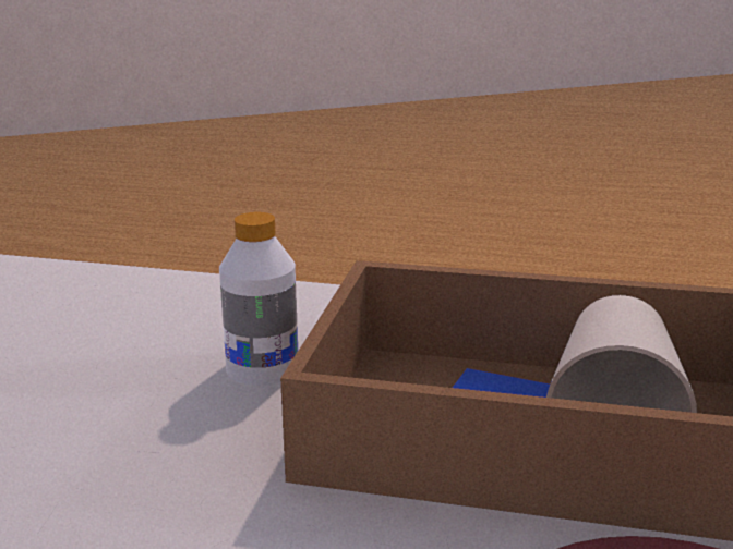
Looking at this photo, what's the depth of the bottle near 257,303?
74.0 cm.
How far into the scene is the spot at 502,258, counting from the camera?
267.6 cm.
Which is nearest the camera out of the spot at 110,429 and the spot at 674,278?
The spot at 110,429.
Depth of the spot at 247,261 from the viewer?
73.6 cm.
